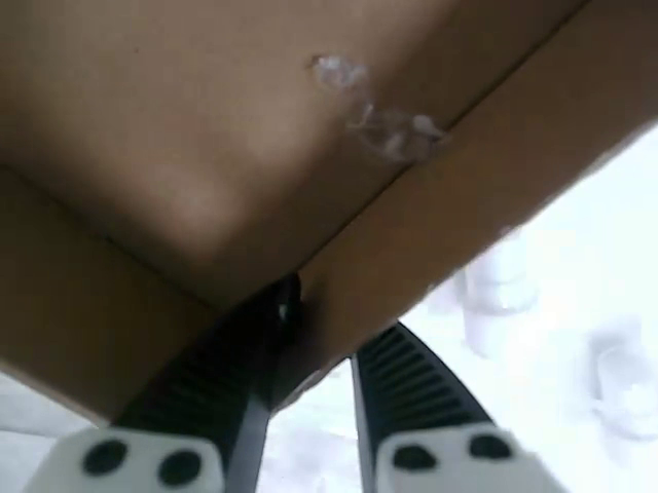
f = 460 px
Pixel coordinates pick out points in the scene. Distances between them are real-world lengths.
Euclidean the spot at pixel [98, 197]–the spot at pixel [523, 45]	5 in
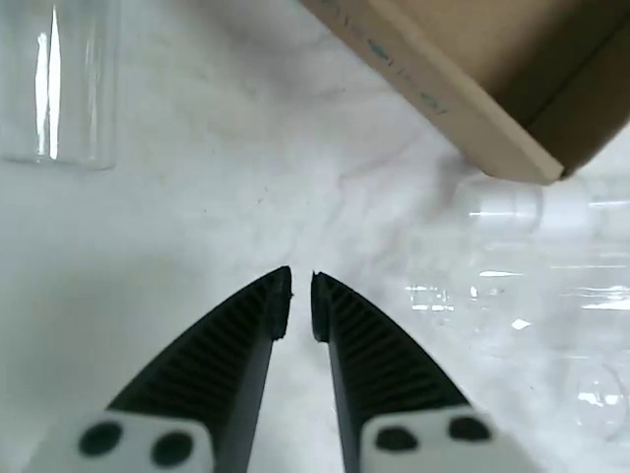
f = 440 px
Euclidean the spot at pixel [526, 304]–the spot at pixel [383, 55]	5 in
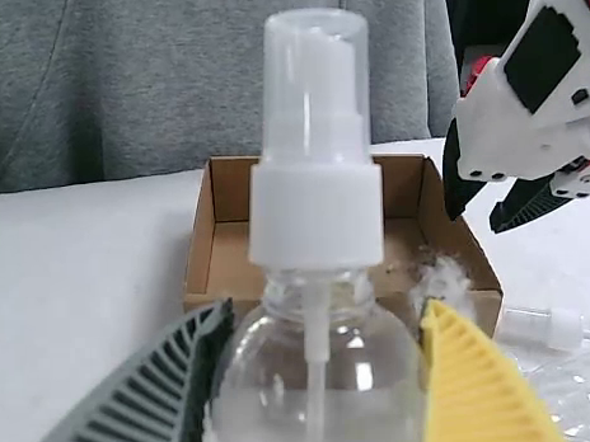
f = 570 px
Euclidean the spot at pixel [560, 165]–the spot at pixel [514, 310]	4 in
